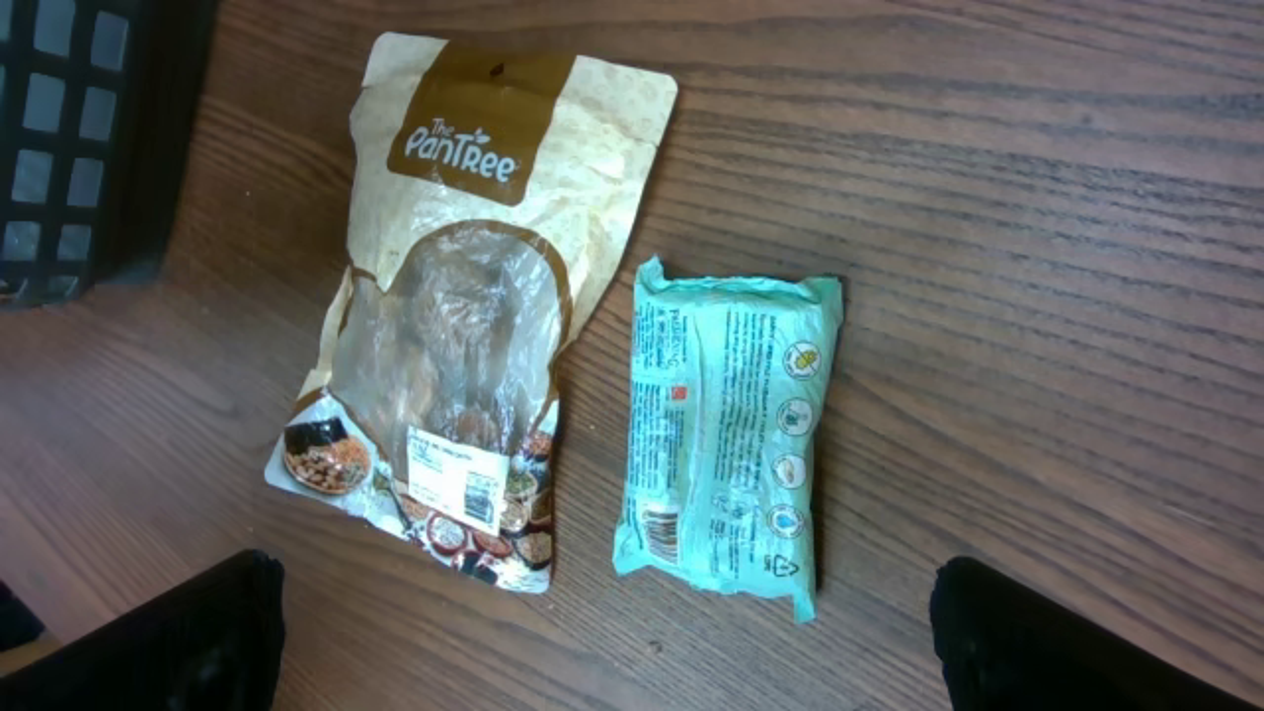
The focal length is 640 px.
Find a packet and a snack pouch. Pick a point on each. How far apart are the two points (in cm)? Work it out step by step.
Packet: at (506, 139), depth: about 25.4 cm
Snack pouch: at (735, 336), depth: about 22.0 cm
Offset in the image plane: about 11.6 cm
Depth offset = 25.4 - 22.0 = 3.4 cm
Total distance = sqrt(offset in the image plane^2 + depth offset^2) = sqrt(11.6^2 + 3.4^2) = 12.1 cm
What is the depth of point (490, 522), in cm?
28.1
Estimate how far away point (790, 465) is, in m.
0.217
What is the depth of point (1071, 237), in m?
0.201
